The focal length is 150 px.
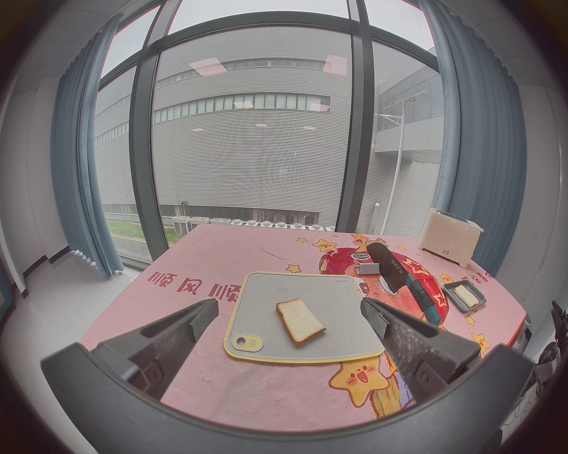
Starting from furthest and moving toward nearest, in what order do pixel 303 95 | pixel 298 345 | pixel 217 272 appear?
pixel 303 95 → pixel 217 272 → pixel 298 345

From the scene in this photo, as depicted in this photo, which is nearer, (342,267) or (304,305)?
(304,305)

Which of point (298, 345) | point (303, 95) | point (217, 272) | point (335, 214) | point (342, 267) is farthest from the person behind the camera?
point (335, 214)

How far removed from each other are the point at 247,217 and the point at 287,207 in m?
0.26

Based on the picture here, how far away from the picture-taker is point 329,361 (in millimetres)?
180

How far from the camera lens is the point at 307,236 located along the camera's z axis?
0.58 metres

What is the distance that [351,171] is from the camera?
2.686 ft

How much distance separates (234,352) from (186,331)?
17.8cm

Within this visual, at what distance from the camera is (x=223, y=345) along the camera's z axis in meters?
0.20

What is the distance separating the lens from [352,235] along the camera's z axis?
607 mm

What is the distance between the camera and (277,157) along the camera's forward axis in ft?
2.72

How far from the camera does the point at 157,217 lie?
1.01m

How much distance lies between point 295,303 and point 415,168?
1.10m

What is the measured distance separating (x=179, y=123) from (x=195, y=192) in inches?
18.66

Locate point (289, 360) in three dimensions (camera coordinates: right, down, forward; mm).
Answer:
(7, 185, 183)

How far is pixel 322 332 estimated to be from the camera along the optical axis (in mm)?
226

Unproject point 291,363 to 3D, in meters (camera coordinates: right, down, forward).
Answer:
(0.010, 0.188, 0.180)

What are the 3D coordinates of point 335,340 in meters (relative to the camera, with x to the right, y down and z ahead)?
(0.082, 0.177, 0.213)

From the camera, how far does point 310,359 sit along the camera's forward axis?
18.5 centimetres

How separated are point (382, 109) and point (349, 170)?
43.4 centimetres

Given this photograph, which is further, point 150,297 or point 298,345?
point 150,297

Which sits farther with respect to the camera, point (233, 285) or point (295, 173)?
point (295, 173)

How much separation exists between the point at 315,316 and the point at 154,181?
4.287 ft
